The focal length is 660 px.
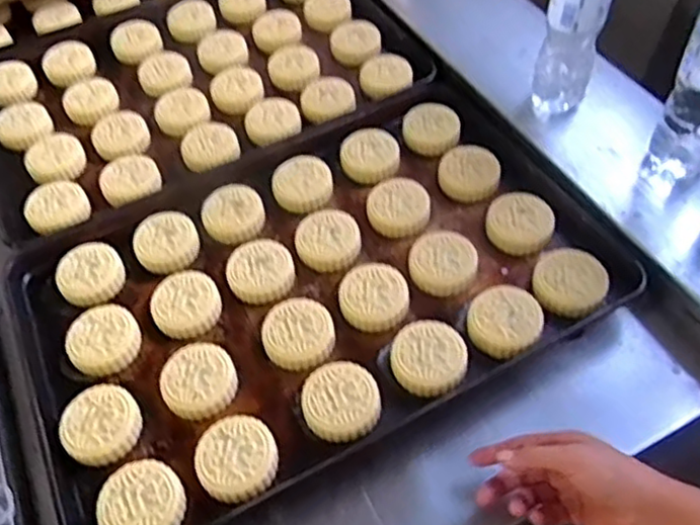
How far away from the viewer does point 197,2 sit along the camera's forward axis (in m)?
1.01

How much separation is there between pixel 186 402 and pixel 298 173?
30.6 centimetres

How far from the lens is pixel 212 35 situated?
38.16 inches

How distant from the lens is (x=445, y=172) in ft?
2.61

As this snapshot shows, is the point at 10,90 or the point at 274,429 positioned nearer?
the point at 274,429

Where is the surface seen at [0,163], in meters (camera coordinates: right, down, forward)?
(-0.462, -0.131, 0.869)

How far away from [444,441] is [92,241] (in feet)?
1.48

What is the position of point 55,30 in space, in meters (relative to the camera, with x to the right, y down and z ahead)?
(-0.465, -0.366, 1.035)

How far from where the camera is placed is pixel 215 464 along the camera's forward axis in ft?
1.93

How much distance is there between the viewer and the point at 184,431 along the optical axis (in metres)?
0.64

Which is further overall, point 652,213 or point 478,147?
point 478,147

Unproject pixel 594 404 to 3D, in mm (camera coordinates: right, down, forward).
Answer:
(242, 140, 663)

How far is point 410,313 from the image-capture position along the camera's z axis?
2.282ft

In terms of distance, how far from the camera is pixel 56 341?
70.7 centimetres

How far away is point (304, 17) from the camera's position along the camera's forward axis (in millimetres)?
1006

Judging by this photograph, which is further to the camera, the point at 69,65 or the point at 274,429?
the point at 69,65

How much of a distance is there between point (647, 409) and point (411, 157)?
15.40 inches

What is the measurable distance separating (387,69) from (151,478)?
605mm

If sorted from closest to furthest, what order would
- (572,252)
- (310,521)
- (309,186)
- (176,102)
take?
(310,521)
(572,252)
(309,186)
(176,102)

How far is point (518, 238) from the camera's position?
725 mm

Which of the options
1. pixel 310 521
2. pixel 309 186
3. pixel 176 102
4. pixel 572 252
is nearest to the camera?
pixel 310 521

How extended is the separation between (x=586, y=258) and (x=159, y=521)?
1.575 feet

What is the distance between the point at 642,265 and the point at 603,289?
0.05m
